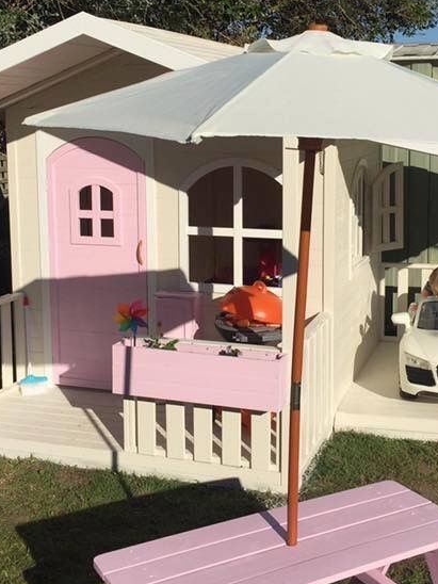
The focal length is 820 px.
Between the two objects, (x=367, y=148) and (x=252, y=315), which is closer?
(x=252, y=315)

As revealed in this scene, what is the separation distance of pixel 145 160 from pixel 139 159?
0.20 ft

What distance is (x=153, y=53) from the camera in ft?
17.3

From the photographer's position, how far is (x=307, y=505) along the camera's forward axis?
3602 mm

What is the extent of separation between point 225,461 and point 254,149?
91.7 inches

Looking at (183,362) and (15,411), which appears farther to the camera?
(15,411)

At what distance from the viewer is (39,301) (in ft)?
23.5

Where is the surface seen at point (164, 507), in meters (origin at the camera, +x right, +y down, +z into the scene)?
(-0.33, 1.32, 5.18)

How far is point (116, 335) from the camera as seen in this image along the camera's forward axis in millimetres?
6985

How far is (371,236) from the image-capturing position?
7845mm

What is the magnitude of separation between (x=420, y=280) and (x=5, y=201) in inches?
236

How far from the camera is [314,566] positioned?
3.07m

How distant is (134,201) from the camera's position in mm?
6738

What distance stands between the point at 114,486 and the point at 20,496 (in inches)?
23.7

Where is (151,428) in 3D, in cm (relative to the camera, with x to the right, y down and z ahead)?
(-46, 94, 575)

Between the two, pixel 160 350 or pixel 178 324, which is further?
pixel 178 324

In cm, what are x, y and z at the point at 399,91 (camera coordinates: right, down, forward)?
(60, -67, 268)

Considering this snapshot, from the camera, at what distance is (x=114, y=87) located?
6642 millimetres

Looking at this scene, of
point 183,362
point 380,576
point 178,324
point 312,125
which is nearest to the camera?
point 312,125

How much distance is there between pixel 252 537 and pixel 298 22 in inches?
636

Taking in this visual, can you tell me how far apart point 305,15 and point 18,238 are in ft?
41.9

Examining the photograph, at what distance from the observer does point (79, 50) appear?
19.9 ft

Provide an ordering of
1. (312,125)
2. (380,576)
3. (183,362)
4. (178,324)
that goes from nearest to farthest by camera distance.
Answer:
(312,125) → (380,576) → (183,362) → (178,324)
